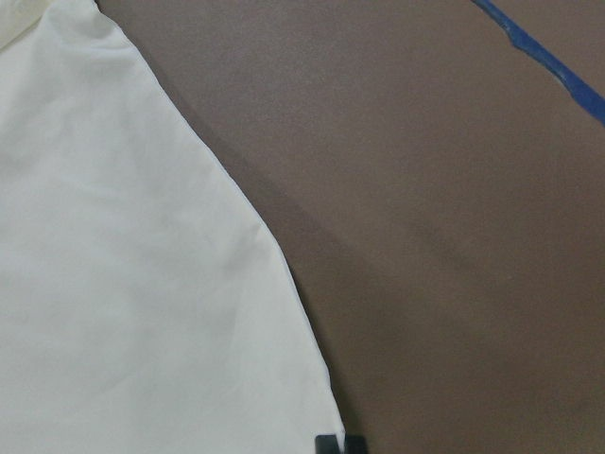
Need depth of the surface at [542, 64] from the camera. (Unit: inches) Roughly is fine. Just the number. 9
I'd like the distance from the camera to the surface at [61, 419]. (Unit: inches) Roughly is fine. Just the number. 9
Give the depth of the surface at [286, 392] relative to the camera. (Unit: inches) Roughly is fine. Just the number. 8
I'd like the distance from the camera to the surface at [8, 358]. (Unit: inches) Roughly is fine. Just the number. 9
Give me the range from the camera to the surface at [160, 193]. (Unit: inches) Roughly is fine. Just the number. 10
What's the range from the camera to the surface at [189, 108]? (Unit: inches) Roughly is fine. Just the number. 10
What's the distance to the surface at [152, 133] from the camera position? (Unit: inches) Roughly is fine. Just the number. 10
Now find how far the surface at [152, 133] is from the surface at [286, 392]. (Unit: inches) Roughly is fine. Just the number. 6
